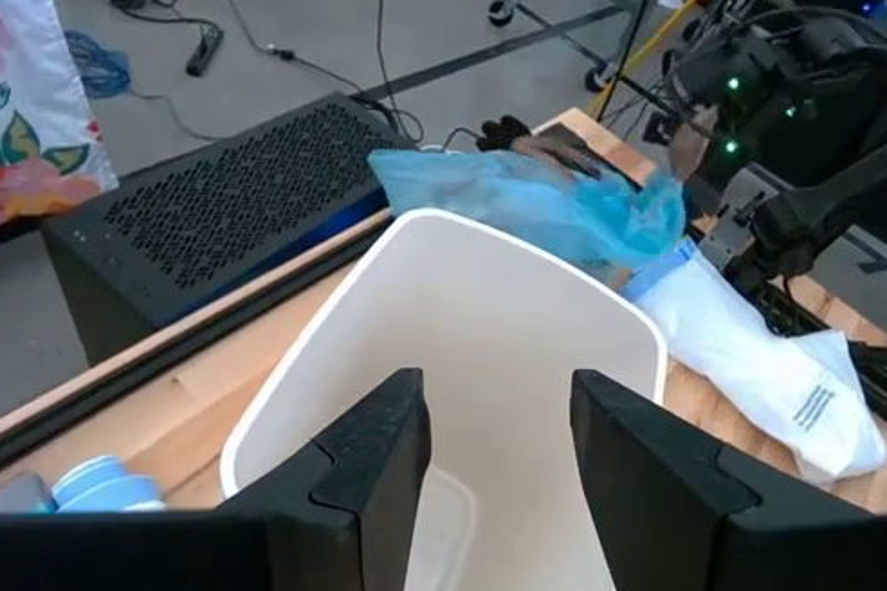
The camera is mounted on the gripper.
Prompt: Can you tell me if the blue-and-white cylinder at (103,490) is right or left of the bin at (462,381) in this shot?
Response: Left

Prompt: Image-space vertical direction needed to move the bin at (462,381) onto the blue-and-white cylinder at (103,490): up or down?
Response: Down

